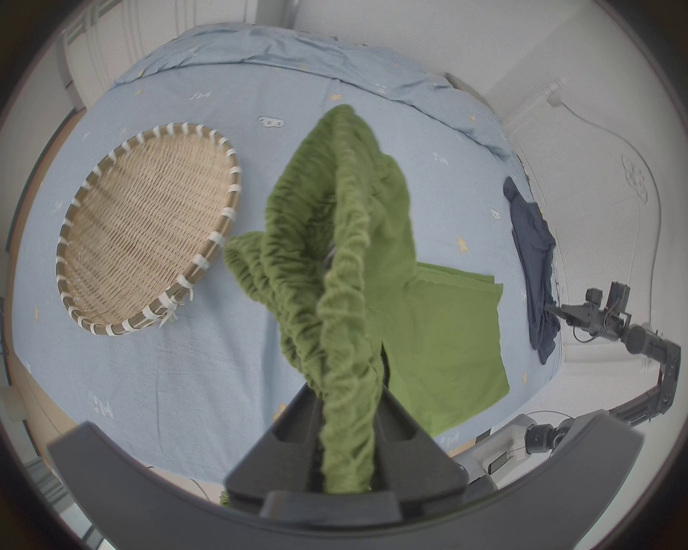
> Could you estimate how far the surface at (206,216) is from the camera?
21.0 cm
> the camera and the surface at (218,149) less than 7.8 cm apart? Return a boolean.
False
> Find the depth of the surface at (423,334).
25.5 cm
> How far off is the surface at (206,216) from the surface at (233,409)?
25.5 cm
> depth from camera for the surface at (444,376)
25.0 cm
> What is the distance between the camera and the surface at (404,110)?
41.6 cm
